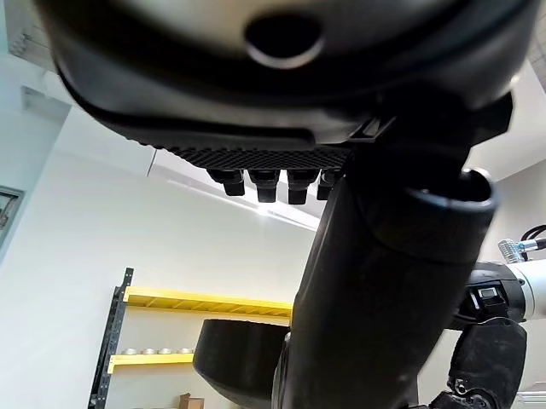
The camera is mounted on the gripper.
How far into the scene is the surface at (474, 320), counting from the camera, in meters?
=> 0.187 m.
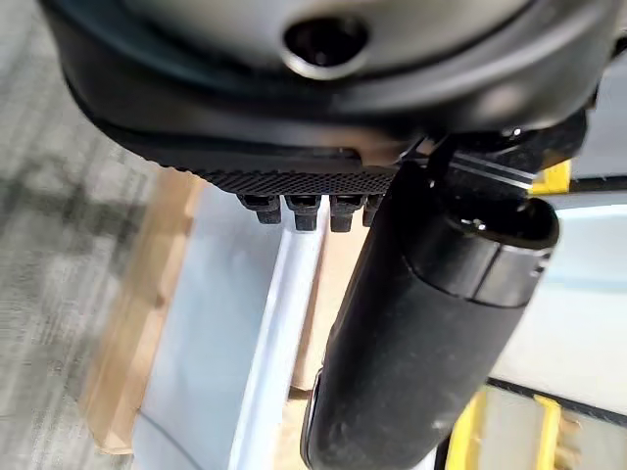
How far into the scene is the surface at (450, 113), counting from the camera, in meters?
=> 0.048 m.
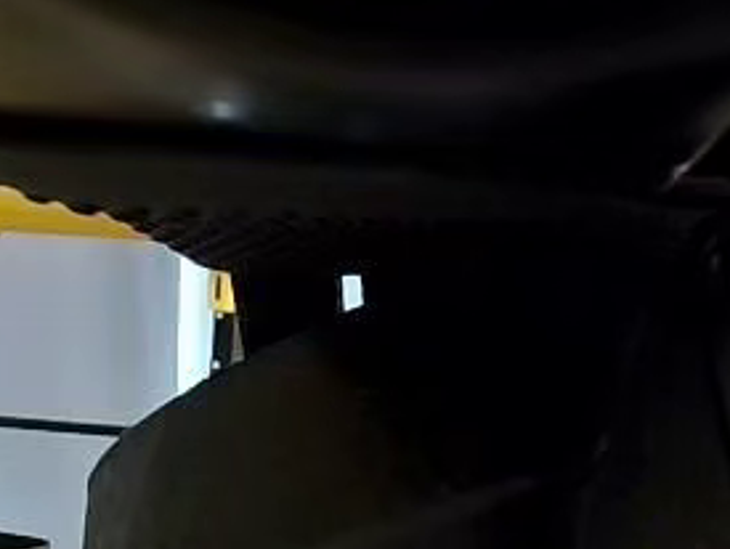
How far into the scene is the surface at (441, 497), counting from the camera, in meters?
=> 0.088 m.
